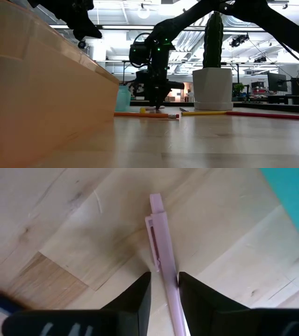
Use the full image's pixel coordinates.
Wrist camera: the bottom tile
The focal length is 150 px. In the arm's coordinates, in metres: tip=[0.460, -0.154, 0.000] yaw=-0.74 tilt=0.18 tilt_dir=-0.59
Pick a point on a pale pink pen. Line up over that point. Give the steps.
Pale pink pen: at (163, 247)
Where the gripper would land: (165, 275)
Offset right in the picture: about -0.003 m
Offset up in the picture: about 0.021 m
Picture right, in the arm's axes = (cos(yaw), sin(yaw)) = (cos(-0.74), sin(-0.74)) = (0.738, -0.674)
Picture up, in the arm's axes = (-sin(yaw), cos(yaw)) = (0.674, 0.738)
Move = offset right * picture right + offset up * picture up = -0.003 * (0.738, -0.674) + 0.021 * (0.674, 0.738) = (0.012, 0.018) m
New position = tip + move = (0.460, -0.154) + (0.012, 0.018) = (0.472, -0.136) m
Distance to move = sqrt(0.012^2 + 0.018^2) = 0.022 m
Lined up already (within 0.02 m)? 0.022 >= 0.02, so no
